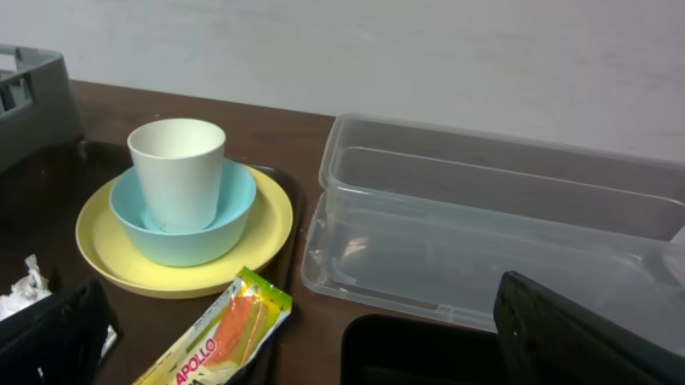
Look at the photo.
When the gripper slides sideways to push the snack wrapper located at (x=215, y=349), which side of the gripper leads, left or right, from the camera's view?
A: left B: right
A
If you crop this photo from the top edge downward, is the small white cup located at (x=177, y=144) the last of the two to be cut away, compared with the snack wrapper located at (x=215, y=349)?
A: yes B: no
B
